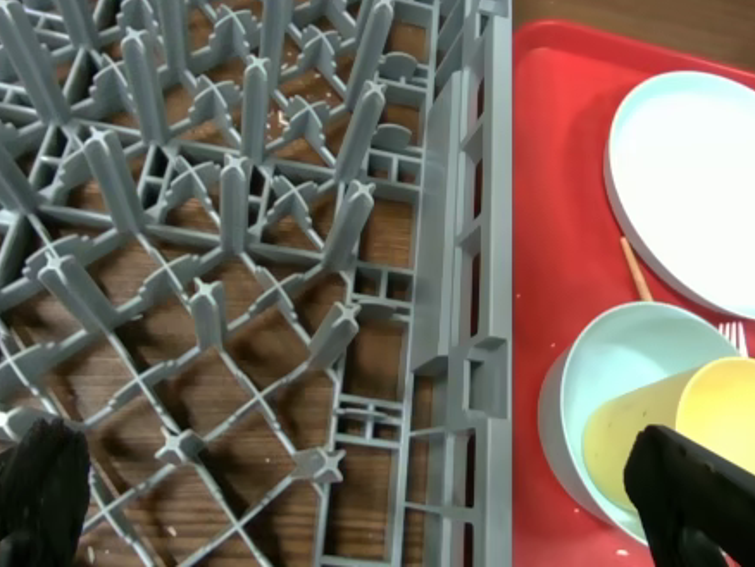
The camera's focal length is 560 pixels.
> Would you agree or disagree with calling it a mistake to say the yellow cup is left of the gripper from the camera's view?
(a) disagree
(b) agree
b
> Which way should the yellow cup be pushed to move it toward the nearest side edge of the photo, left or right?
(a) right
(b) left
a
